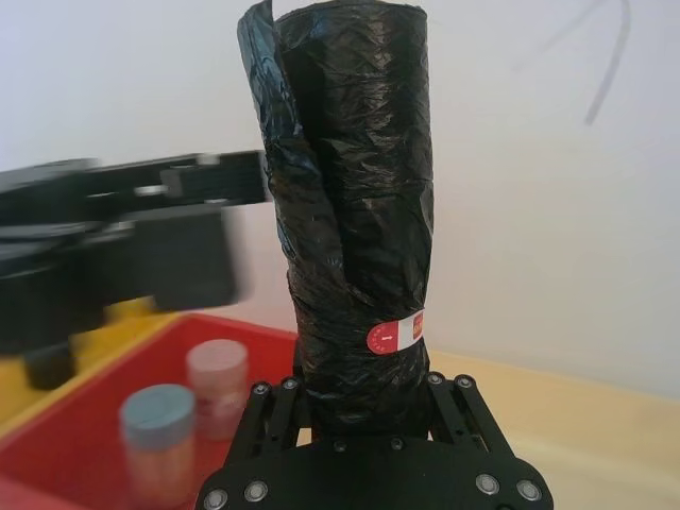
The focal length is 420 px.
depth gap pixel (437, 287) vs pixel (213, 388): 106mm
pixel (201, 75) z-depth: 464mm
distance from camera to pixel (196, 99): 474mm
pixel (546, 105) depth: 388mm
